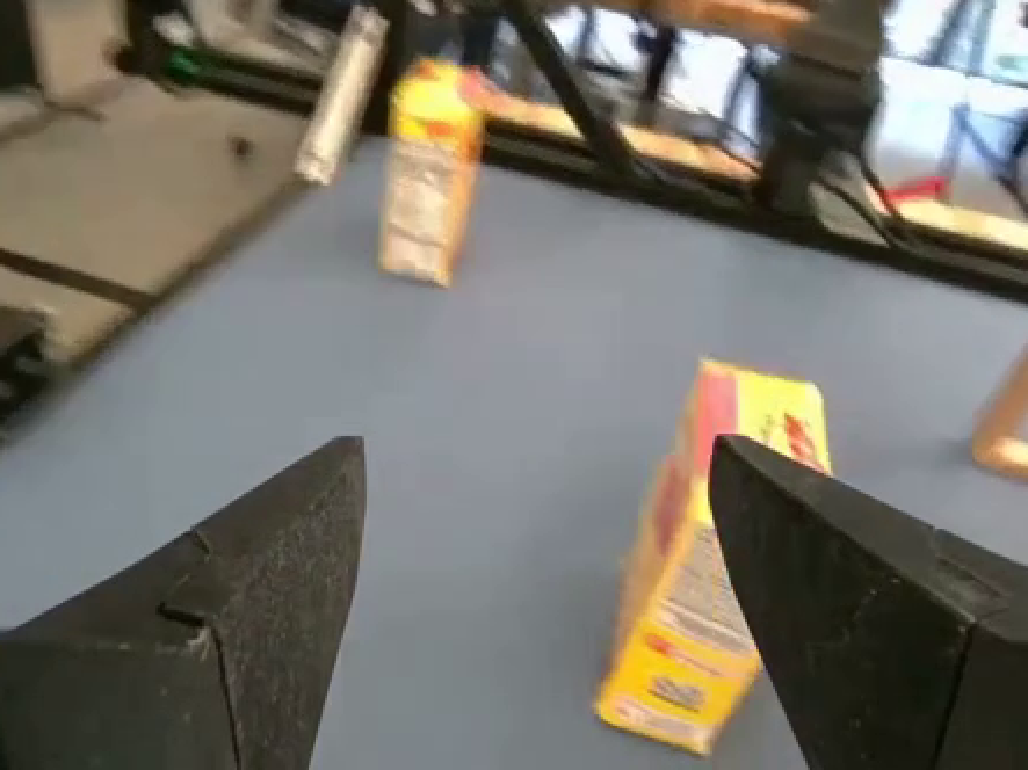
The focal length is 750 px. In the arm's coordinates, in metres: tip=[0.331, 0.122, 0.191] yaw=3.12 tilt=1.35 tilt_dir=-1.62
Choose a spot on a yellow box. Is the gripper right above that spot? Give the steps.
Yellow box: at (439, 89)
Where the gripper would land: below the image
Offset right in the image ≈ -0.034 m
Offset up in the image ≈ 0.380 m
Image right, in the arm's axes = (cos(yaw), sin(yaw)) = (cos(3.12), sin(3.12)) = (-1.000, 0.022)
Image up, in the arm's axes = (-sin(yaw), cos(yaw)) = (-0.022, -1.000)
Move = offset right · image right + offset up · image up = -0.034 · (-1.000, 0.022) + 0.380 · (-0.022, -1.000) = (0.026, -0.381) m
New position = tip + move = (0.331, 0.122) + (0.026, -0.381) = (0.357, -0.259) m
Length of the move = √(0.026² + (-0.381)²) = 0.382 m
Lined up (within 0.02 m)? 0.382 ≥ 0.02, so no
